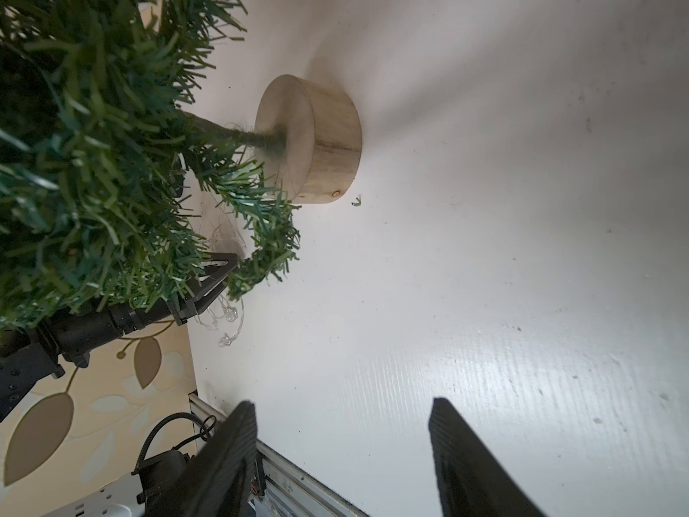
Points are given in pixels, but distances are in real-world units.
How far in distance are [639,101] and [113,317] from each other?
0.487 meters

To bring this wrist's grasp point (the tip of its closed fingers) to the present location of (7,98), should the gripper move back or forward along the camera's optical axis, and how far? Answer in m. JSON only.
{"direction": "back", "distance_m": 0.017}

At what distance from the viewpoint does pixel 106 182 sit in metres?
0.086

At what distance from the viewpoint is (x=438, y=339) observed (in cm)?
21.1

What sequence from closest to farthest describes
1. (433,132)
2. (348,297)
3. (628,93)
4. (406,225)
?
(628,93)
(433,132)
(406,225)
(348,297)

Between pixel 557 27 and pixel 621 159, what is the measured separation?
0.068 meters

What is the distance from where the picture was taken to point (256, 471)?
0.458 metres

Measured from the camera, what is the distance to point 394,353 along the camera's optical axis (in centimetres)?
24.1

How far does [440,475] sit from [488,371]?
4.64 inches

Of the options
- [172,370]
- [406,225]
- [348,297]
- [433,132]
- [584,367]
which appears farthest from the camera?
[172,370]

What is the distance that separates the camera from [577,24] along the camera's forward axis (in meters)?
0.139

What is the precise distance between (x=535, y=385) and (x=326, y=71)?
0.272 m

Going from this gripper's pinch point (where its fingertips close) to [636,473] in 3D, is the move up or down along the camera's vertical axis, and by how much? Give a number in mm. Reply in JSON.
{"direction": "down", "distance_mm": 48}

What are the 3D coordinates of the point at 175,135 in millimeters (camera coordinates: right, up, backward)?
(-67, 45, -111)

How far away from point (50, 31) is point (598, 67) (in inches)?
8.39

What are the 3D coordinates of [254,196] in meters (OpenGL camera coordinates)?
(-0.047, 0.031, -0.149)

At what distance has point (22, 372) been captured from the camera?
29.7 centimetres

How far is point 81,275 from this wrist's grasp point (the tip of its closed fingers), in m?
0.105

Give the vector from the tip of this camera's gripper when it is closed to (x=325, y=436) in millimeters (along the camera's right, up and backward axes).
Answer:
(-19, -136, -231)

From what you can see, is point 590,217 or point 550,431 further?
point 550,431

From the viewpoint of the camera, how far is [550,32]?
0.146m

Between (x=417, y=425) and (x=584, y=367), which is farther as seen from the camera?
(x=417, y=425)

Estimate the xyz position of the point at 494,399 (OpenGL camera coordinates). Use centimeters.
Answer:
(9.5, -8.3, -18.8)

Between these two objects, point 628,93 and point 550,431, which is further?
point 550,431

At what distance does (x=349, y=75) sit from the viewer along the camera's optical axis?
239mm

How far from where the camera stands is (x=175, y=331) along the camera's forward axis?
77.5 cm
